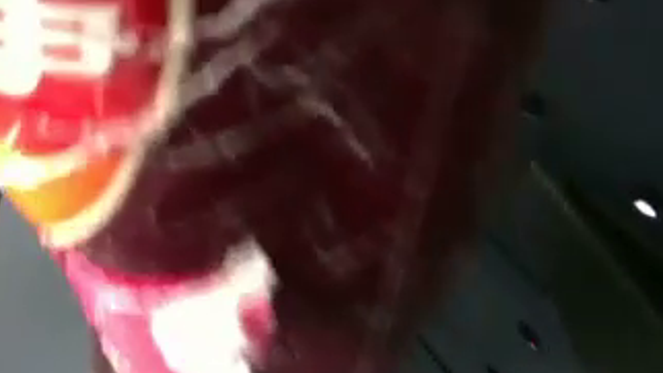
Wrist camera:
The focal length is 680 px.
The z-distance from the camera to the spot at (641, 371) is 9 centimeters.
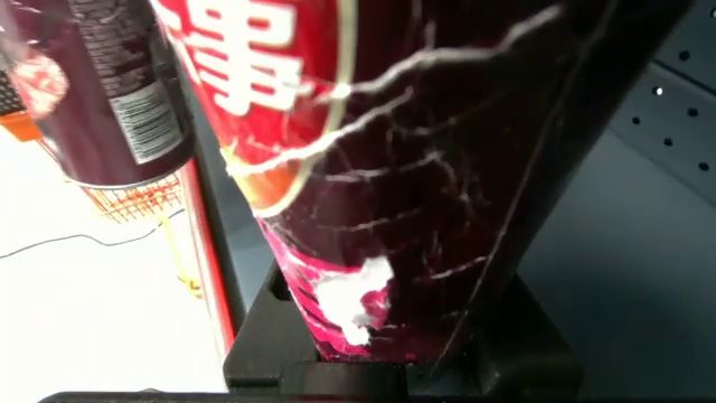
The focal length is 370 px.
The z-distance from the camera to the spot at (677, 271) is 20 centimeters.
